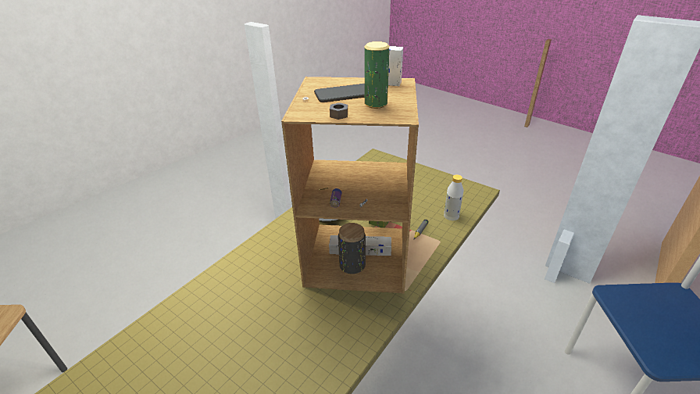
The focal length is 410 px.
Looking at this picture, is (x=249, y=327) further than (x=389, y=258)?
No

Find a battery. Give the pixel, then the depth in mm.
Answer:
(335, 198), 1042 mm

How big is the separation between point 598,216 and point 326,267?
1.68 m

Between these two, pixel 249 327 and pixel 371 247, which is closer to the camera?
pixel 249 327

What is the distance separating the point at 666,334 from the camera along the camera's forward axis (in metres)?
1.59

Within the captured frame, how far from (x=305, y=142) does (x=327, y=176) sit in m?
0.12

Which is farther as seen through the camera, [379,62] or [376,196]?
[376,196]

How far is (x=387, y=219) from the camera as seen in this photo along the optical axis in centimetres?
100.9

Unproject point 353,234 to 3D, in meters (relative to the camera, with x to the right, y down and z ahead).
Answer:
(0.010, 0.104, 1.145)

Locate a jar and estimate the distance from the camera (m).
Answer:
[351,248], 1.145 m

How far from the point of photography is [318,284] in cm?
118.3

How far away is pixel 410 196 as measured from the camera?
3.146ft

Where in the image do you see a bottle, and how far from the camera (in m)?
(454,198), 1.362 m

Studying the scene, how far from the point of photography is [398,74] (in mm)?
1015

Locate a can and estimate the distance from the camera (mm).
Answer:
(376, 74), 874 mm

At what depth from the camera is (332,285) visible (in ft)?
3.86

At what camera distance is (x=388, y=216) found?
3.335 ft

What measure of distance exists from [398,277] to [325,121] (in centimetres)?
54.9

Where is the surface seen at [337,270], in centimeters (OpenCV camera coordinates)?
(-3.6, 22.1, 122.4)

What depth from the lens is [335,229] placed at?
138.0 centimetres

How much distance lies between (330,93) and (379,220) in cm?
32.9
